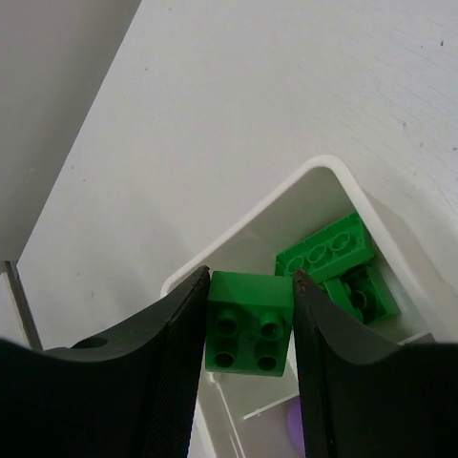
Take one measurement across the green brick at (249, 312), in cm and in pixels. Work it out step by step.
Actual size ≈ 3.7 cm
Opposite edges: (244, 373), (253, 274)
Size in the image = √((253 - 244)² + (373 - 274)²) = 99 px
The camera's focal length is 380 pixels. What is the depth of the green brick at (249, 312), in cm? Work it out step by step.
Distance from the camera = focal length × actual size / size in the image = 380 × 3.7 / 99 = 14.2 cm
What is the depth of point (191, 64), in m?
0.384
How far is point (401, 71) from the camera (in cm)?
25.1
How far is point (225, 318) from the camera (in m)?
0.128
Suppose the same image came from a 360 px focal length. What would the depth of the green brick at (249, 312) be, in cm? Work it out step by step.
Distance from the camera = focal length × actual size / size in the image = 360 × 3.7 / 99 = 13.5 cm
